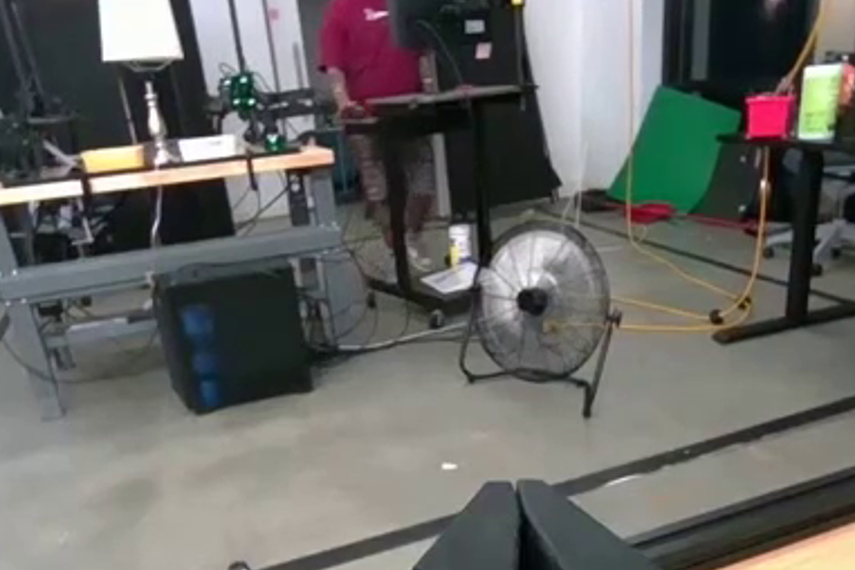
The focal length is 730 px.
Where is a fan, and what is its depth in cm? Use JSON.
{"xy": [541, 315], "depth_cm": 232.4}
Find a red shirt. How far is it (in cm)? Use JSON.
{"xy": [362, 52], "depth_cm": 299.2}
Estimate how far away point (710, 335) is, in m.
2.808
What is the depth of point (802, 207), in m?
2.625
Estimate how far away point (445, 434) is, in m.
2.278
